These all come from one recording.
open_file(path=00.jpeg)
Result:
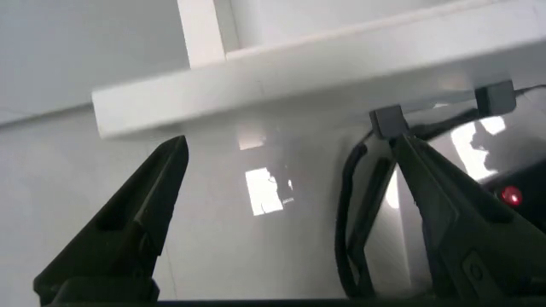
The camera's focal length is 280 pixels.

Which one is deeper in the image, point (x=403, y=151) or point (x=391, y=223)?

Point (x=391, y=223).

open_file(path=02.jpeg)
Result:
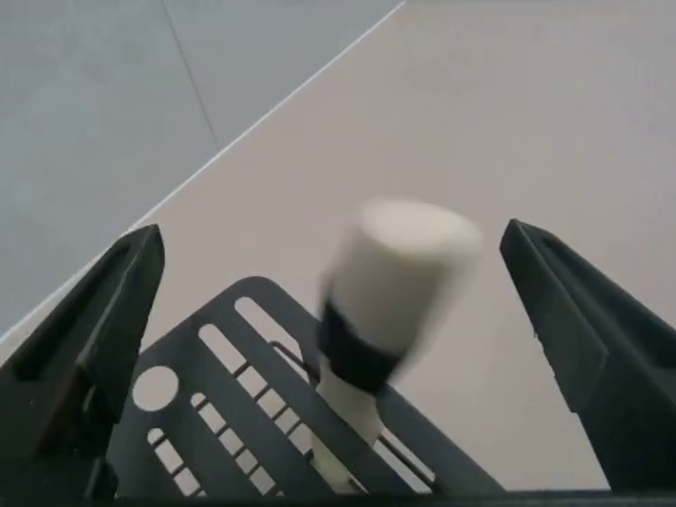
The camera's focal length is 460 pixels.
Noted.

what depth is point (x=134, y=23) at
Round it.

50 cm.

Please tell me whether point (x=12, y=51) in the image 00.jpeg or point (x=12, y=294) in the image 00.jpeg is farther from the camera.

Point (x=12, y=294) in the image 00.jpeg.

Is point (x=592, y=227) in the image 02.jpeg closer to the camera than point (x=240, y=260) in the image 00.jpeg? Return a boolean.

True

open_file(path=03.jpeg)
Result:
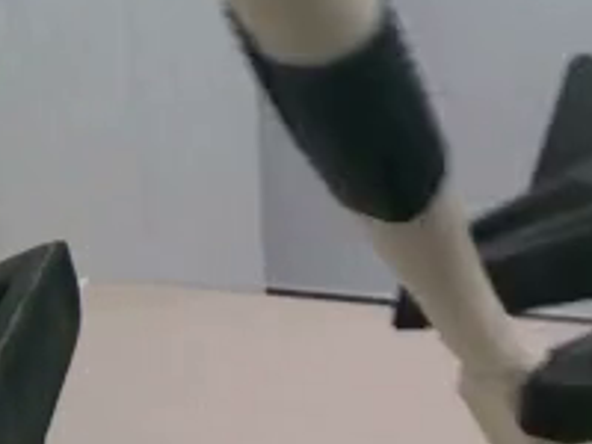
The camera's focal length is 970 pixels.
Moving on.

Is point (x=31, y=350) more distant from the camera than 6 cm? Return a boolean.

True

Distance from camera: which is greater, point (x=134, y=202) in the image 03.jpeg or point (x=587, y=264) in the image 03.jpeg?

Point (x=134, y=202) in the image 03.jpeg.

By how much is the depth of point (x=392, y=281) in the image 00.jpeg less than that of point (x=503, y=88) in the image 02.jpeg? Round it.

19 cm.

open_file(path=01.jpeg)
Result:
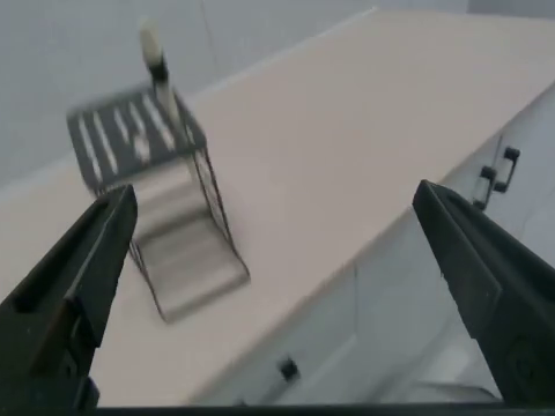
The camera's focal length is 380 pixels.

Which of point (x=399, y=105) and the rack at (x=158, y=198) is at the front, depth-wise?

The rack at (x=158, y=198).

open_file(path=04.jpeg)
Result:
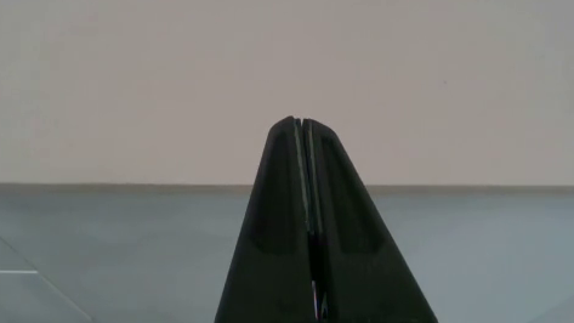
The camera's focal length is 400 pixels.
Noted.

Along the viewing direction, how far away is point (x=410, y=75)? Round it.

46 cm.

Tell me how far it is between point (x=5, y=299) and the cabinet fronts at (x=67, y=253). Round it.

27 cm.

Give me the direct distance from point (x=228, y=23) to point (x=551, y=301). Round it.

60 cm.

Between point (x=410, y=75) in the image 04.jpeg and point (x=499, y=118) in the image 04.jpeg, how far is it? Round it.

10 cm.

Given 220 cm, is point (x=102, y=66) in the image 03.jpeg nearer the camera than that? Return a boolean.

True

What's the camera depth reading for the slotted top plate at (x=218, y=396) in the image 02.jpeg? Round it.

15 cm.

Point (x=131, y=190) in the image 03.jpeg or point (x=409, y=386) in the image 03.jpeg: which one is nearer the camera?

Point (x=409, y=386) in the image 03.jpeg.

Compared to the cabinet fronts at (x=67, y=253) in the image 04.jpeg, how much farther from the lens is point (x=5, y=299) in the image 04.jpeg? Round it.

15 cm.

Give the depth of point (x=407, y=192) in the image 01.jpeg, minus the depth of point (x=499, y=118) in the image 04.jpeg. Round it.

10 cm.

